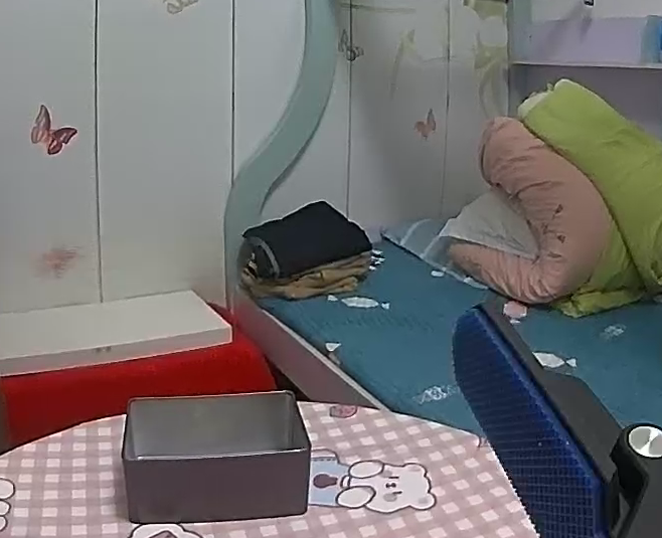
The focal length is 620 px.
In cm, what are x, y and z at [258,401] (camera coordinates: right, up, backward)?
(-6.0, -11.8, -54.2)

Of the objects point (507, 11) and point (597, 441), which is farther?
point (507, 11)

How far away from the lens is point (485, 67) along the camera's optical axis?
7.211 ft

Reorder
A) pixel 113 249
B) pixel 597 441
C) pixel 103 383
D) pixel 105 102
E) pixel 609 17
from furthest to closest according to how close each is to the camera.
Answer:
pixel 609 17
pixel 113 249
pixel 105 102
pixel 103 383
pixel 597 441

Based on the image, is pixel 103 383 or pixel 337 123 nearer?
pixel 103 383

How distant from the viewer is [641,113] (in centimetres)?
183.5

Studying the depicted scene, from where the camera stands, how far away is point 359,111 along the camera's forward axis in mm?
1972

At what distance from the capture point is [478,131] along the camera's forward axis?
2255mm

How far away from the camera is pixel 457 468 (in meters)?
0.55

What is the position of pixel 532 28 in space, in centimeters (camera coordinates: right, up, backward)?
(80.4, 86.7, -217.8)

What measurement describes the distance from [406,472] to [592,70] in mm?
1847

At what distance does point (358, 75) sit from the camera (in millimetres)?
1935

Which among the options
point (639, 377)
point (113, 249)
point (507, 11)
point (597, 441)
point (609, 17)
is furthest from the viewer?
point (507, 11)

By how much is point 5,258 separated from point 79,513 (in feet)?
4.25

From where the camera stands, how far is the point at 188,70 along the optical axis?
1658 millimetres

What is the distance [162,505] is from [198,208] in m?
1.41

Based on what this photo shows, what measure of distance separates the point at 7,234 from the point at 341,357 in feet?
3.08

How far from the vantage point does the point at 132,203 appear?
168.6 centimetres

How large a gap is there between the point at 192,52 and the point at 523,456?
172.4 cm

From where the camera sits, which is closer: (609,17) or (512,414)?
(512,414)

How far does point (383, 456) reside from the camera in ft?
1.88

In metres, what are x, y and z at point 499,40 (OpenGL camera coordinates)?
(0.669, 0.829, -2.208)

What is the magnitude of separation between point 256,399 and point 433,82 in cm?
177.3
